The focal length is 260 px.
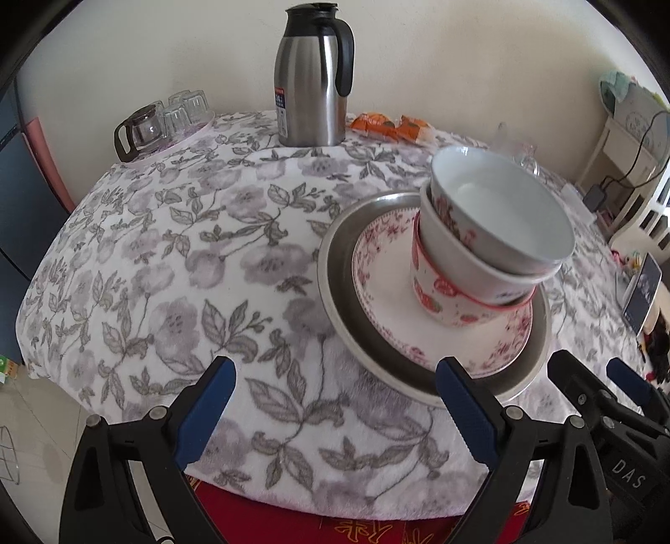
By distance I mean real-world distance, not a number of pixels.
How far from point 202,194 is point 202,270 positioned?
5.76 inches

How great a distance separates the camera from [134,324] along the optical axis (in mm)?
227

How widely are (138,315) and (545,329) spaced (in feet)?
1.387

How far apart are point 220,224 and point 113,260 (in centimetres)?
18.3

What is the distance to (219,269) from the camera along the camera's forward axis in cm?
26.8

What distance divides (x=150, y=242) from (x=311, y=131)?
0.308 meters

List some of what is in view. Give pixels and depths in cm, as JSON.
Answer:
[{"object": "floral plate", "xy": [376, 289], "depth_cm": 22.4}, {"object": "metal plate", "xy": [331, 268], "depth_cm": 20.0}, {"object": "strawberry bowl", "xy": [439, 301], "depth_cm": 16.9}, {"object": "top white bowl", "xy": [502, 209], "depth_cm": 15.8}, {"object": "steel thermos", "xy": [312, 75], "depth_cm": 29.1}]

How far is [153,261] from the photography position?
0.889 ft

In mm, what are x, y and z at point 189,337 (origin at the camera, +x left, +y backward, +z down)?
(145, -225, 50)

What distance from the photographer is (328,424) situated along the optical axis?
19.2 centimetres

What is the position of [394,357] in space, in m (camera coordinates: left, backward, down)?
(-0.040, -0.163, 0.046)

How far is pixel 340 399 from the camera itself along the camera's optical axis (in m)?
0.204

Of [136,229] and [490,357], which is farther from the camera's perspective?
[136,229]

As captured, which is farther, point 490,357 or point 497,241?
point 490,357

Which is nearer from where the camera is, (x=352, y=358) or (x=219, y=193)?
(x=352, y=358)

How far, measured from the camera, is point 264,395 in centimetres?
20.2

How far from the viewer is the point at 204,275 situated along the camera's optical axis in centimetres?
26.3

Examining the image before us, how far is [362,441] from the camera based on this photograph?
0.184 m
